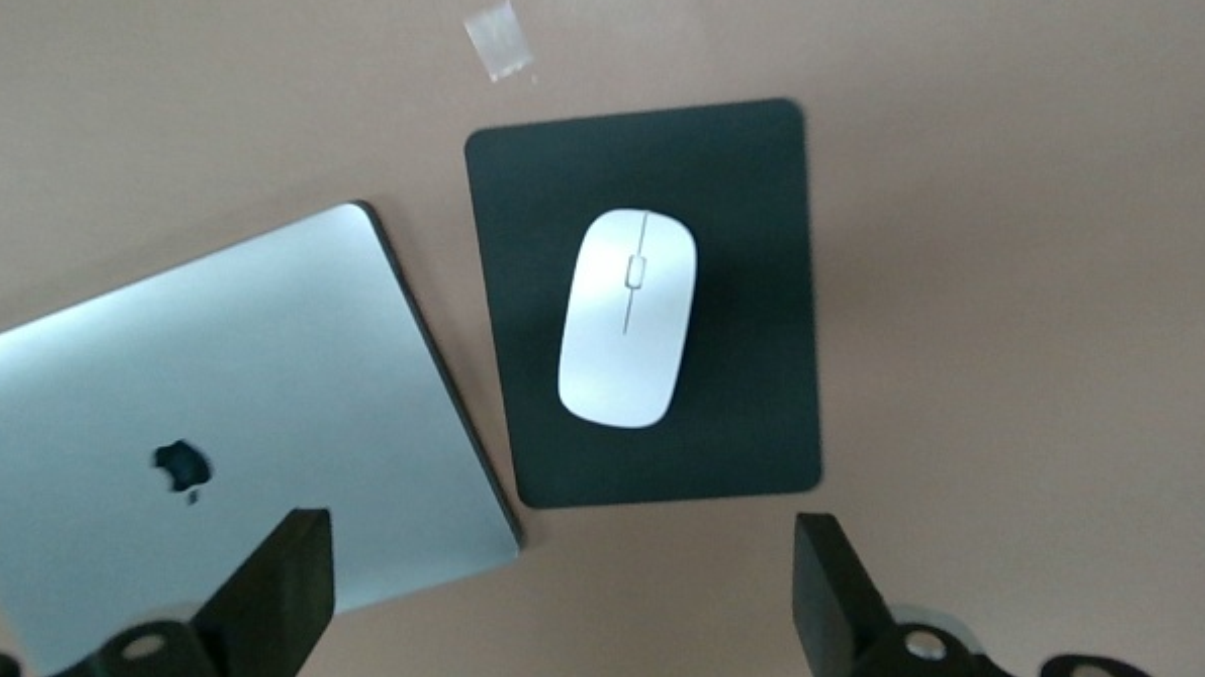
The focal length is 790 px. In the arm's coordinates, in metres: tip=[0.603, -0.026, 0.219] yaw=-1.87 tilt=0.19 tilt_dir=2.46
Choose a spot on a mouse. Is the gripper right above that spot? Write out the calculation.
Mouse: at (637, 257)
Where the gripper would land: (626, 241)
Error right in the image ~ 0.006 m
Error up in the image ~ -0.008 m
Image right, in the arm's axes = (cos(yaw), sin(yaw)) = (cos(-1.87), sin(-1.87)) = (-0.295, -0.956)
Image up, in the arm's axes = (-sin(yaw), cos(yaw)) = (0.956, -0.295)
Move = error right * image right + error up * image up = 0.006 * (-0.295, -0.956) + (-0.008) * (0.956, -0.295) = (-0.009, -0.003) m
Target = tip + move = (0.603, -0.026) + (-0.009, -0.003) = (0.594, -0.029) m
Distance to move = sqrt((-0.009)**2 + (-0.003)**2) = 0.009 m
Lined up (within 0.02 m)? 0.009 < 0.02, so yes
